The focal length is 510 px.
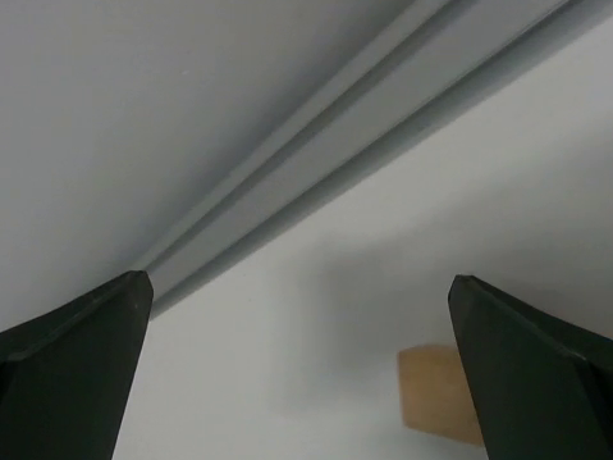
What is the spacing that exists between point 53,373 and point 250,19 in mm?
157

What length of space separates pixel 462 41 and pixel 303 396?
15.8cm

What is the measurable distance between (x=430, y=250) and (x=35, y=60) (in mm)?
169

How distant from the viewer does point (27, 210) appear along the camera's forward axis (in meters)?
0.311

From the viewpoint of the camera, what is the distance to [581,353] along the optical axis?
0.289 ft

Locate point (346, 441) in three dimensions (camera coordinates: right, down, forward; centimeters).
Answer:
(1.6, 8.5, 20.4)

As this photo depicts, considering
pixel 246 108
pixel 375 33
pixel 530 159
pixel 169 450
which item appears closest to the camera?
pixel 530 159

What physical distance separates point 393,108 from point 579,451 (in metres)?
0.131

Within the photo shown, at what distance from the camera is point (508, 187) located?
0.150 m

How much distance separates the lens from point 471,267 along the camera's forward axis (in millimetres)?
160

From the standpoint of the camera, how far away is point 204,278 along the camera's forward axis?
0.298 m

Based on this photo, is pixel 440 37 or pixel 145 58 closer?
pixel 440 37

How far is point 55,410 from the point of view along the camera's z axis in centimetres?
9.5

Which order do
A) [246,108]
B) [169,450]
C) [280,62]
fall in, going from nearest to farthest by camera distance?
1. [280,62]
2. [246,108]
3. [169,450]

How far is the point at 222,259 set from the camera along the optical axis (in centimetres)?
28.2

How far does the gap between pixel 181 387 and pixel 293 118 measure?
0.188m

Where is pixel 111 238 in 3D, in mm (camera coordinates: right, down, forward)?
(-142, 6, 368)

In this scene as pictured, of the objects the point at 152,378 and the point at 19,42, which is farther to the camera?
the point at 152,378

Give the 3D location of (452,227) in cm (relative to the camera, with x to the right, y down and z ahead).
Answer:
(4.8, -0.1, 16.6)

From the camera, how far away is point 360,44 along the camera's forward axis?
21.0cm

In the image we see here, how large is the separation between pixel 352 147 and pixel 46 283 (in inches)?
12.80

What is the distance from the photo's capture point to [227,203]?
28.2cm

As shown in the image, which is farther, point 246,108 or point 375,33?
point 246,108
